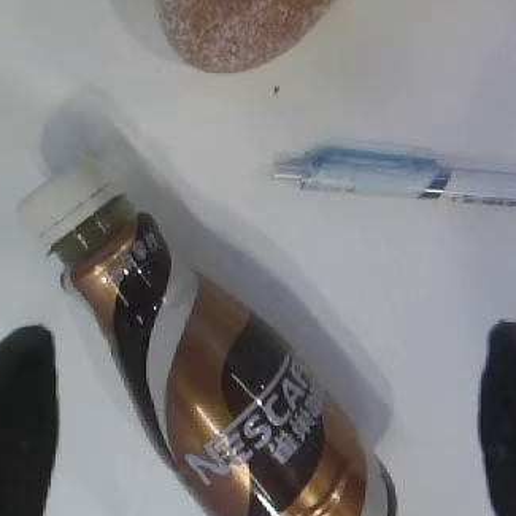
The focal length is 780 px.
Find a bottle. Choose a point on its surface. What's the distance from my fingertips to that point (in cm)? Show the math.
Where the fingertips would meet: at (269, 379), depth ~ 12.0 cm
Bottle: at (234, 413), depth ~ 24.8 cm
Forward = object depth - fingertip depth = 24.8 - 12.0 = 12.8 cm
Right of the fingertips ~ -0.9 cm
Down from the fingertips ~ 4.4 cm
Straight-line distance = sqrt(forward**2 + right**2 + down**2) = sqrt(12.8**2 + (-0.9)**2 + 4.4**2) = 13.6 cm
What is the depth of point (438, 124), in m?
0.284
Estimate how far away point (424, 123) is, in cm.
28.4
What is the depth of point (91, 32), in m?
0.281
